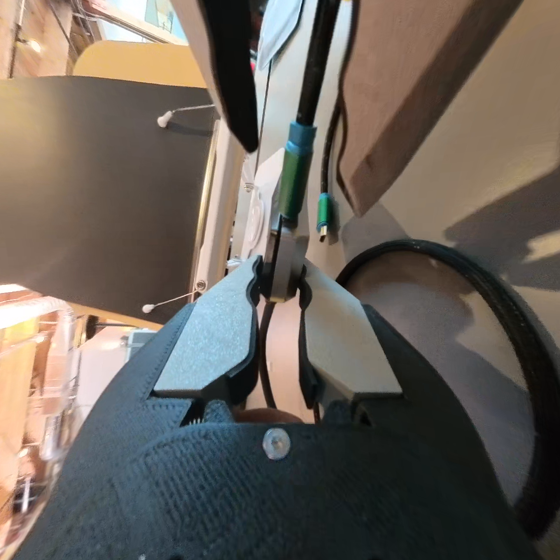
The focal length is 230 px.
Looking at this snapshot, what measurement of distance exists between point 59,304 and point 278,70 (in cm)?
507.5

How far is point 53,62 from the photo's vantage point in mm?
3937

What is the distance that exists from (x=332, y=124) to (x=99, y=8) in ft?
22.186

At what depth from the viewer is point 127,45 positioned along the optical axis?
0.280 metres

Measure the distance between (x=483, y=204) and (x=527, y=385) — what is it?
71 millimetres

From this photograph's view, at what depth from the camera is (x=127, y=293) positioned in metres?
0.304

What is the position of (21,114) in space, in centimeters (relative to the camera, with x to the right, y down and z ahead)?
(-36.0, -23.0, 32.7)

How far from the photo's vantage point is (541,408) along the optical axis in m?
0.077

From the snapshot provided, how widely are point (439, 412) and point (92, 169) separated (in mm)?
410

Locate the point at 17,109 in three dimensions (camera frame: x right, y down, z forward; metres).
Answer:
(-0.367, -0.239, 0.329)

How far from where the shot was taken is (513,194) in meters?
0.091

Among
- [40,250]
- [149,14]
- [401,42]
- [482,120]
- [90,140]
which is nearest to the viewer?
[401,42]

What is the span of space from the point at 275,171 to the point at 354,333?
1.097ft

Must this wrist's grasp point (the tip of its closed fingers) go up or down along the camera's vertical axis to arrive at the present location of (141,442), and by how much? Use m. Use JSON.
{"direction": "down", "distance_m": 0.051}

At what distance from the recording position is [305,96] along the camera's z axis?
7.6 centimetres

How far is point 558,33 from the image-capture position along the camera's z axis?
0.279 ft

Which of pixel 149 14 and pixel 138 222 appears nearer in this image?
pixel 138 222

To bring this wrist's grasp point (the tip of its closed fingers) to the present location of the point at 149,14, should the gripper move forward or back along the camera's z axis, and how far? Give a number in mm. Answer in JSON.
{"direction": "forward", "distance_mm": 4603}

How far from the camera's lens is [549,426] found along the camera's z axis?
0.247 ft

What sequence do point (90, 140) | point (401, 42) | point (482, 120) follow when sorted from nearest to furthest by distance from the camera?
point (401, 42)
point (482, 120)
point (90, 140)

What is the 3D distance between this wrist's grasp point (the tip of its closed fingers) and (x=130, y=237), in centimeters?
24.0

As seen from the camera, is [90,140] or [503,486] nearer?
[503,486]

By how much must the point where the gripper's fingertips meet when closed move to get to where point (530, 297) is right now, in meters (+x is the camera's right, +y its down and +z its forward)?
(0.089, 0.021, -0.069)

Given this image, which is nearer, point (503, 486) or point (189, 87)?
point (503, 486)

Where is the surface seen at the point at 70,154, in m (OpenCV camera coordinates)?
(-0.275, -0.165, 0.308)

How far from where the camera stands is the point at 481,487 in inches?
1.85

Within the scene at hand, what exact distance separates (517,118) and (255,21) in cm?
259.6
